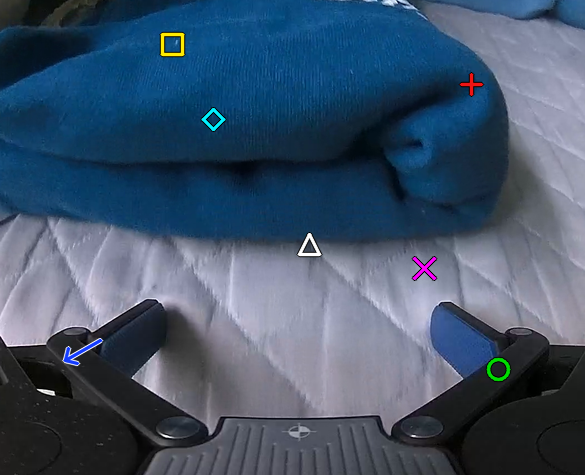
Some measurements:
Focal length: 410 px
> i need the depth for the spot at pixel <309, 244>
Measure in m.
The estimated depth of the spot at pixel <309, 244> from the camera is 0.17 m.
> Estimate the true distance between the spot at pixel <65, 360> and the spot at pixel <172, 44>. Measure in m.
The distance of the spot at pixel <65, 360> from the spot at pixel <172, 44> is about 0.09 m.
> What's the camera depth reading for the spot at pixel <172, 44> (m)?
The depth of the spot at pixel <172, 44> is 0.11 m.
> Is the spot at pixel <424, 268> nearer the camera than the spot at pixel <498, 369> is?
No.
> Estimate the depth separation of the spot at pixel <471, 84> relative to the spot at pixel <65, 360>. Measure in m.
From the viewpoint, the spot at pixel <471, 84> is farther than the spot at pixel <65, 360> by approximately 0.03 m.
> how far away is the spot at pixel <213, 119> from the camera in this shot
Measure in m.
The spot at pixel <213, 119> sits 0.11 m from the camera.
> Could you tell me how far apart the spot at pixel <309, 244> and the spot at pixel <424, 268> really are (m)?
Between the spot at pixel <309, 244> and the spot at pixel <424, 268>, the distance is 0.05 m.
